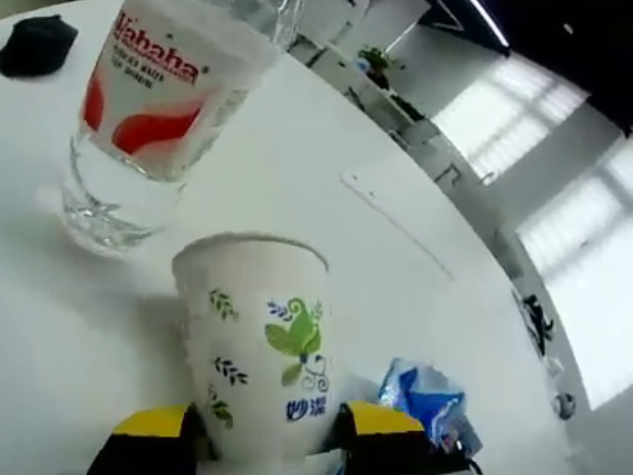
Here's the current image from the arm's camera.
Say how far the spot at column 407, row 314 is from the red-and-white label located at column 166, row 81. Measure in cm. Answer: ~31.5 centimetres
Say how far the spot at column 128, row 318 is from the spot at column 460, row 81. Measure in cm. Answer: ~547.5 centimetres
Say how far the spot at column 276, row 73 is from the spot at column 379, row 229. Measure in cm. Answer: ~38.0 centimetres
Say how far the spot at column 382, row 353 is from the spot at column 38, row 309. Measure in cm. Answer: ~24.7 centimetres
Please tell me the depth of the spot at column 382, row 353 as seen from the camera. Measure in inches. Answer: ~10.1 inches
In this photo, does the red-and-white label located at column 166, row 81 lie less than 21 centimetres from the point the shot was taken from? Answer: yep
